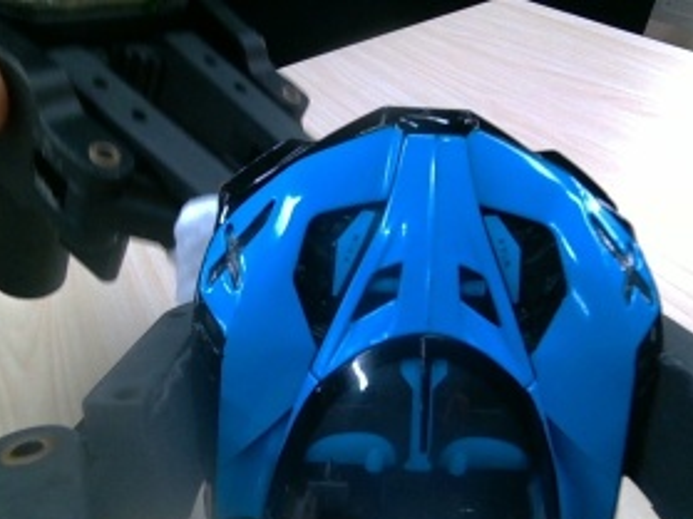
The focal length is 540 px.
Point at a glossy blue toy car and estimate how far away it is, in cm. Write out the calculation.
Position in the image: (428, 304)
Edges: (202, 352), (656, 352)
Span in the image = 656 - 202 = 454 px
Physical span ≈ 6.2 cm
Depth = focal length × physical span / span in the image = 540 × 6.2 / 454 = 7.4 cm
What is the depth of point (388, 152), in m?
0.069
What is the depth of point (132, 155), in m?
0.100
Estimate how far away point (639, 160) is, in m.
0.337
